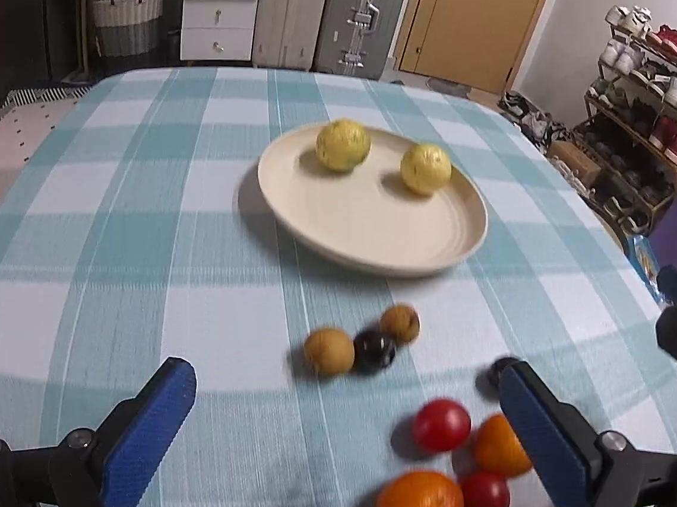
Prompt: Tap the small red tomato near (485, 498) on its side farthest from the dark purple fruit near (374, 350). Does it scoot left or right as the camera sees it?
Response: left

Prompt: If you scanned the image starting at its left edge, which would you reach last, the small red tomato near (485, 498) or the tan round fruit near (329, 352)?
Response: the small red tomato

